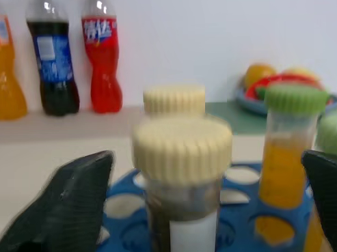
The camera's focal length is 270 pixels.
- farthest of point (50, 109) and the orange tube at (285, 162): point (50, 109)
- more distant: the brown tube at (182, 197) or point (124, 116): point (124, 116)
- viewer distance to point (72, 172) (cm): 7.6
